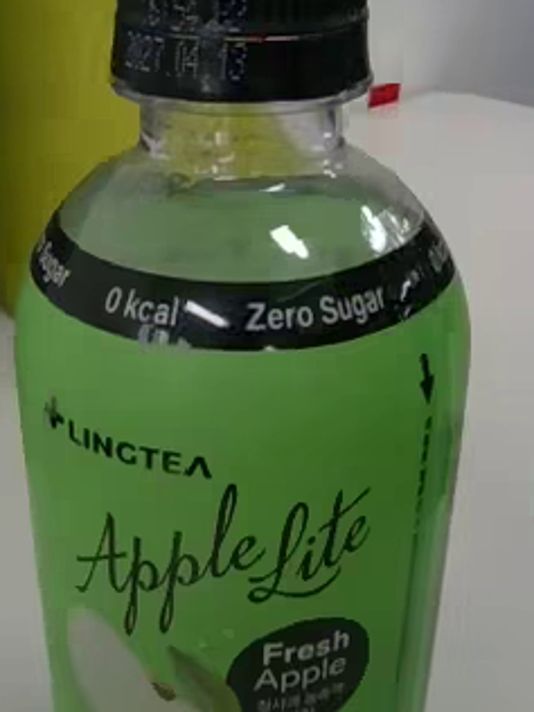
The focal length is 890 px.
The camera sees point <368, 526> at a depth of 10.8 cm.
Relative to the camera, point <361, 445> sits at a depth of 10.1 cm.
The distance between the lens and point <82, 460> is 10.5 cm.
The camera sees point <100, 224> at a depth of 10.3 cm.
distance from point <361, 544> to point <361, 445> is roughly 1.4 cm
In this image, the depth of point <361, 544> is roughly 10.9 cm.
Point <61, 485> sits 11.1 cm from the camera.
